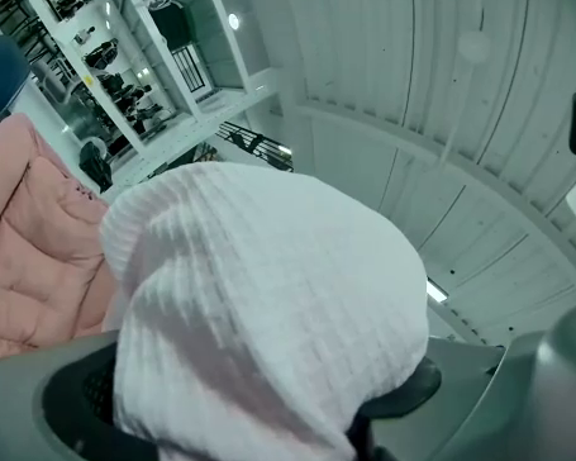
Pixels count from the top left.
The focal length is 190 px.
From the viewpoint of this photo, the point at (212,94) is 4.2 feet away.
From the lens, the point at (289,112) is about 6.6 feet away.
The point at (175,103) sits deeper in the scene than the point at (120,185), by 0.5 feet.
